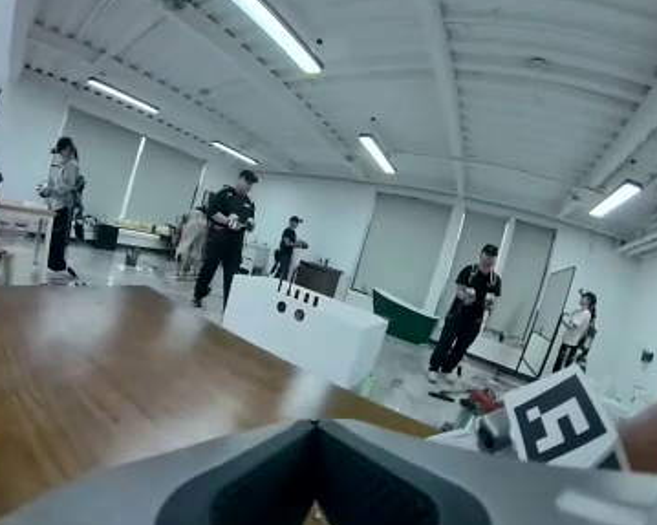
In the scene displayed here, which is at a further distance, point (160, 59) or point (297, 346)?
point (160, 59)

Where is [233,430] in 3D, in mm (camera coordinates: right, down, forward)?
(-134, 241, 341)

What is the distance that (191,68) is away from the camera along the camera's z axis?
2.897m

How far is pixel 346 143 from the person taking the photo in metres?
4.376

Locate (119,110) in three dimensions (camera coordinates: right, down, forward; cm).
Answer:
(-362.4, -277.9, 384.0)

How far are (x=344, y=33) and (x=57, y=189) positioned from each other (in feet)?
10.822

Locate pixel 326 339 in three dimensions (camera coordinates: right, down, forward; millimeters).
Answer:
(-10, 620, 2171)

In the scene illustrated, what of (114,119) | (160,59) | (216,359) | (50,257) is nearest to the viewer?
(216,359)

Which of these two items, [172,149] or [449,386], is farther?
[172,149]

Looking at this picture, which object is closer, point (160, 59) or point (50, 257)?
point (50, 257)

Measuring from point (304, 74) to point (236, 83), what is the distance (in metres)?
1.025

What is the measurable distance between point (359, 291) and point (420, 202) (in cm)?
187.4

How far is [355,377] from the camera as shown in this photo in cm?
220.8

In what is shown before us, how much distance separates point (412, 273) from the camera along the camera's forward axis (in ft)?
15.057

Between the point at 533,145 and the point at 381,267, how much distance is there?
290.5cm

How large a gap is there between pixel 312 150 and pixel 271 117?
99.5 cm

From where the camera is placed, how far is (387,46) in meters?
2.096

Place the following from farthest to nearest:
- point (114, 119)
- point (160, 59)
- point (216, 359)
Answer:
point (114, 119) → point (160, 59) → point (216, 359)

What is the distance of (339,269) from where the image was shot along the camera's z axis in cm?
486.0

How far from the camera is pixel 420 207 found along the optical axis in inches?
182.95

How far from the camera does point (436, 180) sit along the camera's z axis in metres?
4.466

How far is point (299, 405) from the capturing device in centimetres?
46.8

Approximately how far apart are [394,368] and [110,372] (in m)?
3.076
